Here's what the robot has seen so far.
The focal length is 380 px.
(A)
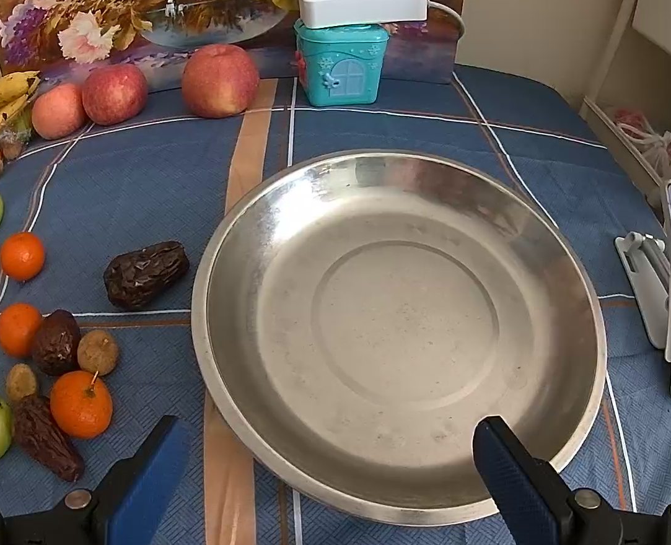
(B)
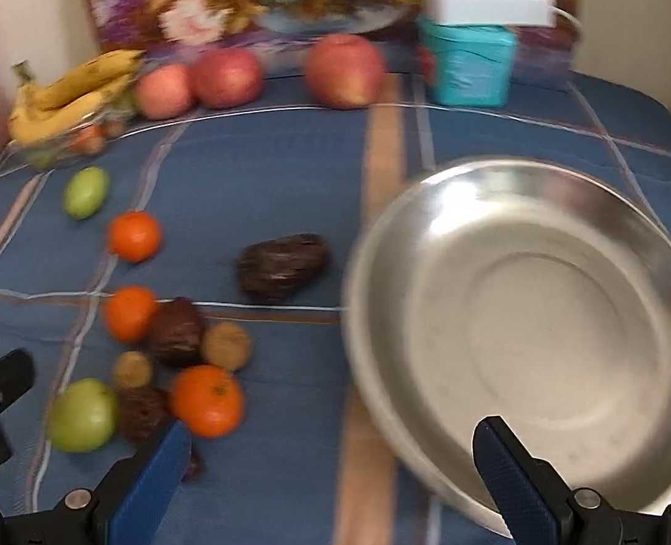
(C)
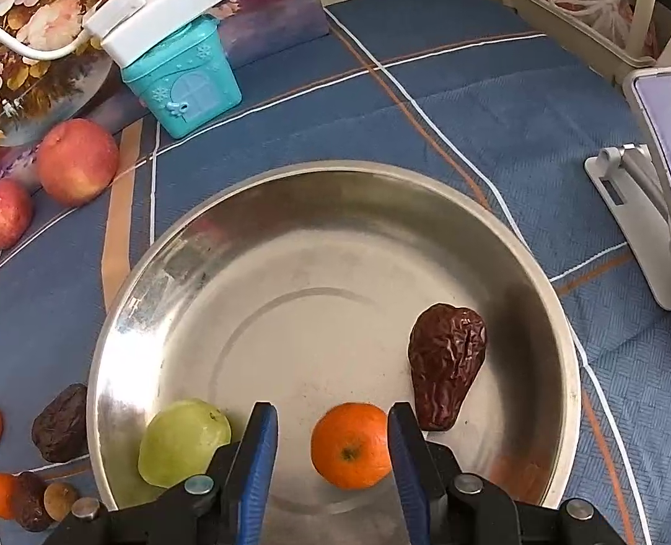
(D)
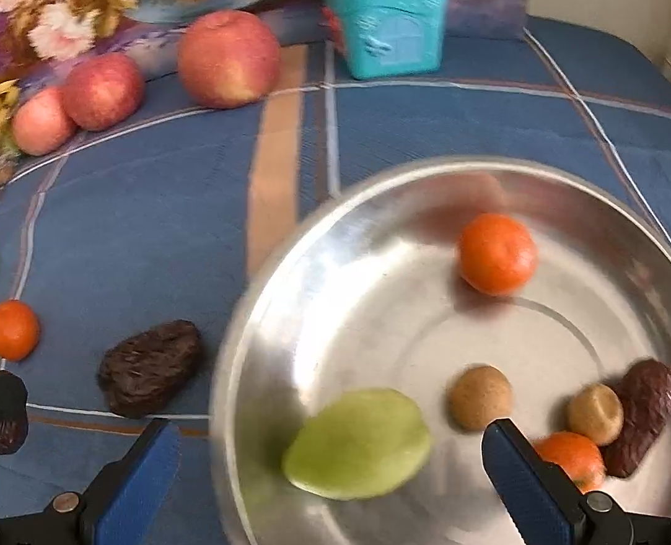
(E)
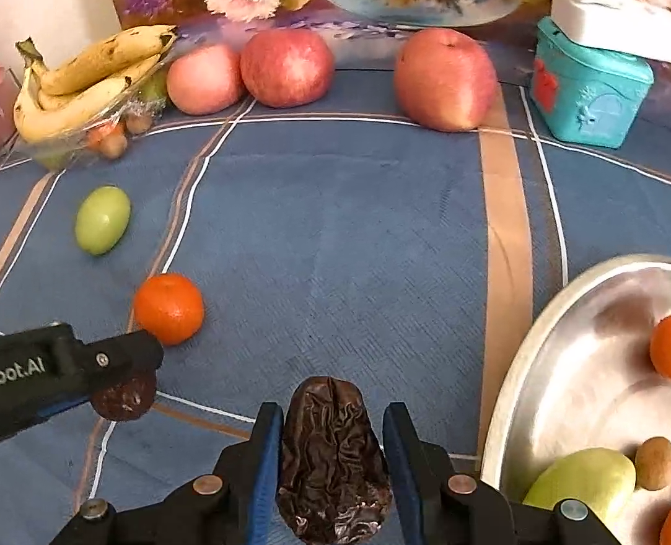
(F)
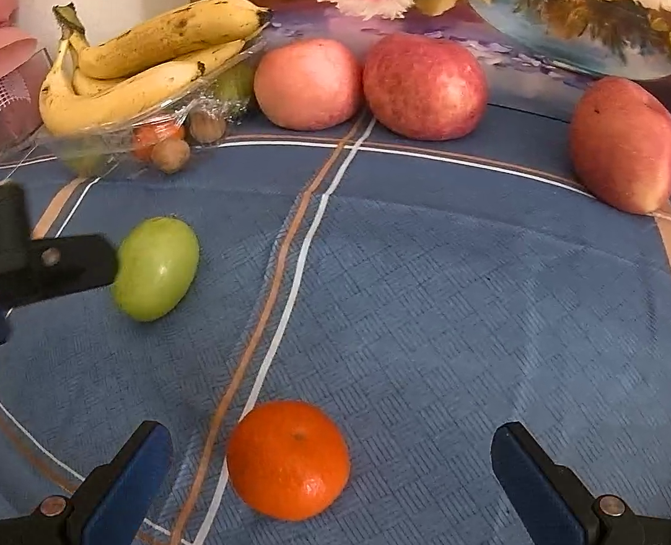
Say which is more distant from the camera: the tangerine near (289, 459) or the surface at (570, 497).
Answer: tangerine near (289, 459)
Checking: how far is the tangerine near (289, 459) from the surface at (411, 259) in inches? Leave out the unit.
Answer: 4.0
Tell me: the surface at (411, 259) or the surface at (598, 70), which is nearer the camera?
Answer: surface at (411, 259)
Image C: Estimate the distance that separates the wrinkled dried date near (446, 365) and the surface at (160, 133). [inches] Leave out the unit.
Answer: 12.1
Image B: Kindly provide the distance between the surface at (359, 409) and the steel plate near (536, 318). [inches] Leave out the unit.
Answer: 4.5
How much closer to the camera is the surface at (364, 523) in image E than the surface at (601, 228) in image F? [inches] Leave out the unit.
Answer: 2.8
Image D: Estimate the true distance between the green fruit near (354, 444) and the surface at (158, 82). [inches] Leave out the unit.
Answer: 13.9
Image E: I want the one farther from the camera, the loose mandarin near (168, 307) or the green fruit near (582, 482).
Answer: loose mandarin
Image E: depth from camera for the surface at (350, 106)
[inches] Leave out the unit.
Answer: 11.2
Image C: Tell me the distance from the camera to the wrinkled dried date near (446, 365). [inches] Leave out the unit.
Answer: 5.6
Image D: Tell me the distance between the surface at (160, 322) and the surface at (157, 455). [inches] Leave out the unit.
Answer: 4.1
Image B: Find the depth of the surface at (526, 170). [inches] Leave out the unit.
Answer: 9.0
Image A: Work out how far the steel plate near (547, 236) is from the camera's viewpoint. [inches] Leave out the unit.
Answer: 8.9
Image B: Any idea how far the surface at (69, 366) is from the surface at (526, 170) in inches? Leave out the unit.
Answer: 13.3
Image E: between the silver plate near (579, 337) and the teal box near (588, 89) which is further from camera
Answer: teal box
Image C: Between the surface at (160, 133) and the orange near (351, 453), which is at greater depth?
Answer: surface at (160, 133)
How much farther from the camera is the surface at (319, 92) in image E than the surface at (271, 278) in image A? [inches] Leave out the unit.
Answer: 2.4
